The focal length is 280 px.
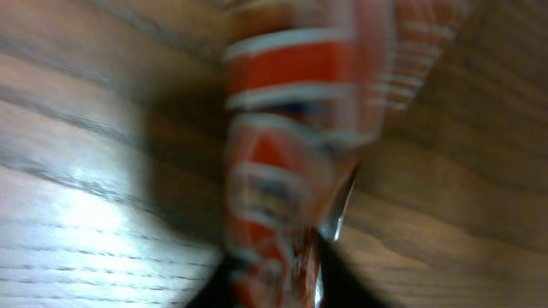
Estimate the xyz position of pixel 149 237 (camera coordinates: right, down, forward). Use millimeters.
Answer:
(-39, 27, 88)

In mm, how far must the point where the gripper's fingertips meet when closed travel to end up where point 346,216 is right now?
32

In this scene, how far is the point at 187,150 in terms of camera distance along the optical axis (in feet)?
0.273

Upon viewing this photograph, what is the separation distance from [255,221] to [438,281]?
106 millimetres

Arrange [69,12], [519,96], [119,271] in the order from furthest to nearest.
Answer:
[519,96] > [119,271] > [69,12]

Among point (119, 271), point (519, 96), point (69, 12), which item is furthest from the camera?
point (519, 96)

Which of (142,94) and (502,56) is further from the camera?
(502,56)

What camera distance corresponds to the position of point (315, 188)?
0.089 meters

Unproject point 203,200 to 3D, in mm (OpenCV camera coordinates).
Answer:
(-22, 15, 89)

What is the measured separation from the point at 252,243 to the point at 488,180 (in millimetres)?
109

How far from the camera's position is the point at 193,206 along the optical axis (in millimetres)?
89

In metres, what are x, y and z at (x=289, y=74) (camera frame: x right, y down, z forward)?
(0.005, -0.022, 0.078)

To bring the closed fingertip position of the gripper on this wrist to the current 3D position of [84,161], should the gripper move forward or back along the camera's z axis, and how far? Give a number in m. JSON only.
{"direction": "back", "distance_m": 0.019}

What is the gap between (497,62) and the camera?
10.3cm

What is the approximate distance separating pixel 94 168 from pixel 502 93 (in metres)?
0.146

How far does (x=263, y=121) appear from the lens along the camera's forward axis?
0.263 feet

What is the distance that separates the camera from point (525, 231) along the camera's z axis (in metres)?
0.138

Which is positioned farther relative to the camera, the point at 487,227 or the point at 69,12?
the point at 487,227

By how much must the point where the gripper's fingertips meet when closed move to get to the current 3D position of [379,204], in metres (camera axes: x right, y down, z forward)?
(0.042, -0.015, 0.013)

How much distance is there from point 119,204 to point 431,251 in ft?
0.418

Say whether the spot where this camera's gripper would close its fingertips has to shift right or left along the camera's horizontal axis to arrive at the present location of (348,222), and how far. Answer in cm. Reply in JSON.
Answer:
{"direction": "right", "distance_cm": 3.0}

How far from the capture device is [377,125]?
0.095 m

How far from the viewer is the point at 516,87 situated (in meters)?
0.109

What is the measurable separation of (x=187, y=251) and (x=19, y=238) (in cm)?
4.6

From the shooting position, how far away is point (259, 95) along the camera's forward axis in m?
0.079

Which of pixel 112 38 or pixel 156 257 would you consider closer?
pixel 112 38

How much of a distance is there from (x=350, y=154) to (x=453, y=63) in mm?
50
